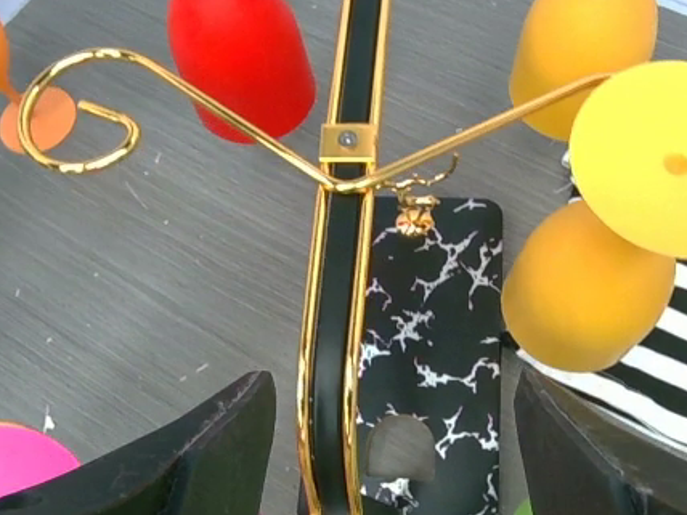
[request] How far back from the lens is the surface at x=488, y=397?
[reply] ~443 mm.
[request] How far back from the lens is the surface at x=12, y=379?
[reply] ~532 mm.
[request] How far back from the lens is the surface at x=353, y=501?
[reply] ~211 mm.
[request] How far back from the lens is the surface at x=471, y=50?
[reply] ~592 mm.
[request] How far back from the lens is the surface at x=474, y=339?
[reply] ~462 mm.
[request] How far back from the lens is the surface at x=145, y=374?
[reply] ~514 mm.
